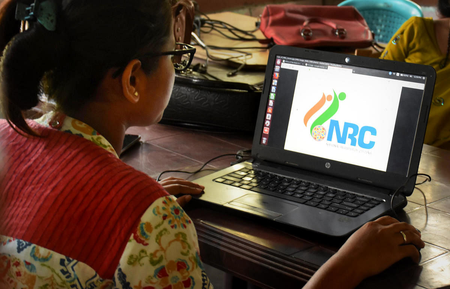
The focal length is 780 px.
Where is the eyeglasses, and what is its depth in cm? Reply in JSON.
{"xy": [176, 57], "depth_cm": 122.8}
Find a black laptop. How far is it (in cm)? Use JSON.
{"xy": [330, 141], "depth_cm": 133.6}
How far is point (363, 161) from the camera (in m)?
1.310
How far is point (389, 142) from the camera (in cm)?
129.2
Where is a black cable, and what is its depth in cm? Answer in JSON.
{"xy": [204, 164], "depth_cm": 142.0}
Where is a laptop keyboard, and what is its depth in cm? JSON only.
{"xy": [301, 191], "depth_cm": 127.2}
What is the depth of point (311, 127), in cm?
134.9
